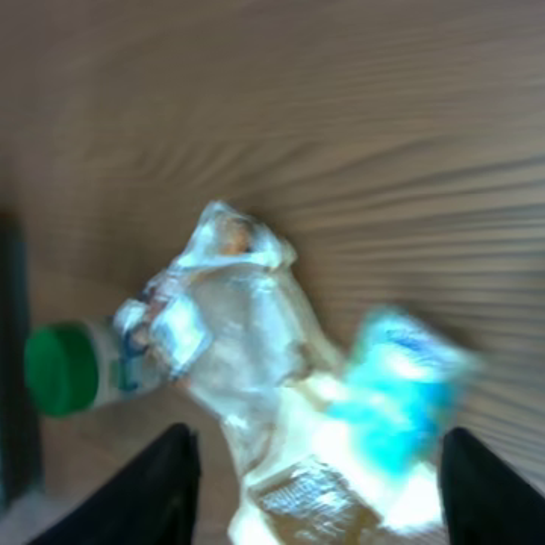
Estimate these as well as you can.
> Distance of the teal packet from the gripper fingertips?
I estimate 13.5 cm.
